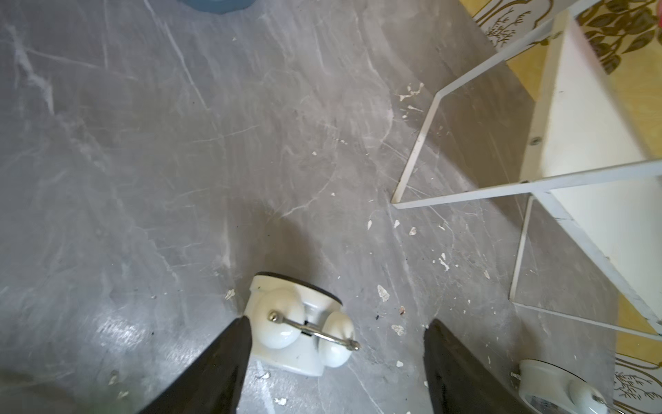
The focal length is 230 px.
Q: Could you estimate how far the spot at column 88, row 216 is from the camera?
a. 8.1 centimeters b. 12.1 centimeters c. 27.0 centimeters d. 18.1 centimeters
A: d. 18.1 centimeters
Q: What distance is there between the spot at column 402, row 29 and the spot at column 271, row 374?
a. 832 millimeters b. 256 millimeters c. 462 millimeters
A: c. 462 millimeters
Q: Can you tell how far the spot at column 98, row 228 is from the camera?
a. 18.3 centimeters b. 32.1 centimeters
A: a. 18.3 centimeters
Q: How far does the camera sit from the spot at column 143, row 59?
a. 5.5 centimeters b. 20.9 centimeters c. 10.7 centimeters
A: b. 20.9 centimeters
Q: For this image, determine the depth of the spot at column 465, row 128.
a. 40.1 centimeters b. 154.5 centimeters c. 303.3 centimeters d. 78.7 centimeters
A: a. 40.1 centimeters
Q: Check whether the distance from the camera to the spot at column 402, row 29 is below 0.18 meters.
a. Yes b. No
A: b. No
